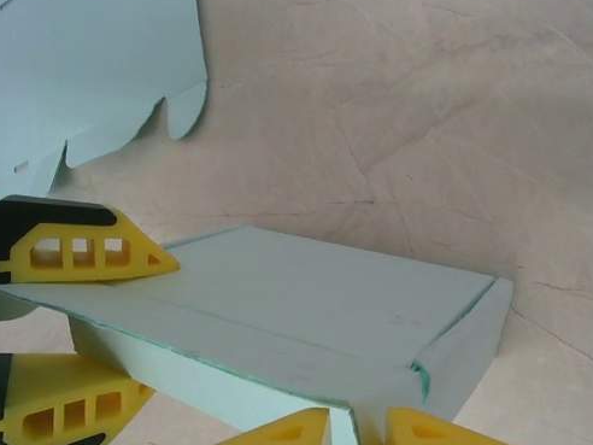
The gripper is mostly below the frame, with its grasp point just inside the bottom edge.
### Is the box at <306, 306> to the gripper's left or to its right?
Going by the photo, left.

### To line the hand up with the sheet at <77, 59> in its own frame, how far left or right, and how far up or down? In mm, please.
Go 210 mm to the left and 47 mm up.

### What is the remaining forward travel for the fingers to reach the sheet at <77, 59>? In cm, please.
That'd be 31.8 cm.

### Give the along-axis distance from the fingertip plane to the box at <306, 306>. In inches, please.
2.6 in from the fingertips.

